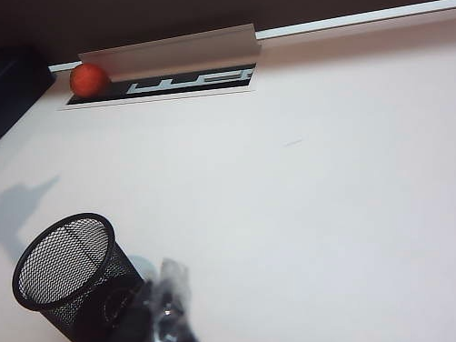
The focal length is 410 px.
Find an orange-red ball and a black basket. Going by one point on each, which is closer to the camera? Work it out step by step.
Orange-red ball: pixel (88, 78), depth ≈ 77.1 cm
Black basket: pixel (74, 276), depth ≈ 38.8 cm
Depths: 38.8 < 77.1
Closer: black basket
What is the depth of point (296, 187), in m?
0.448
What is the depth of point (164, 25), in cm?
75.8
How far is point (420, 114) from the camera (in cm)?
47.2
